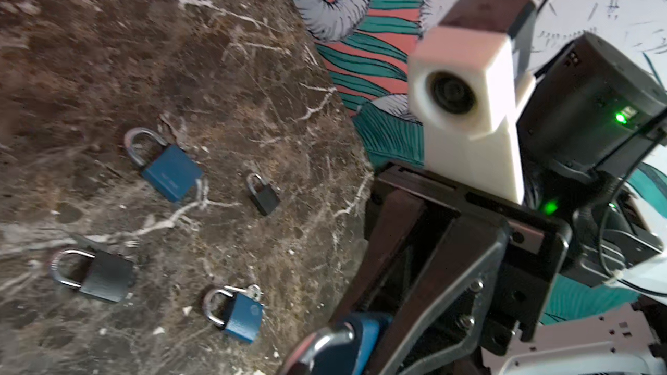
Query: Pulling the small black padlock seen at (106, 282) to centre it in the picture: is the leading edge its left or right side?
Result: right
Query: Were the blue padlock seen at (172, 173) exchanged with an item placed at the very middle of the picture, in which direction, right or left, would the blue padlock seen at (172, 173) be carried?
Result: right
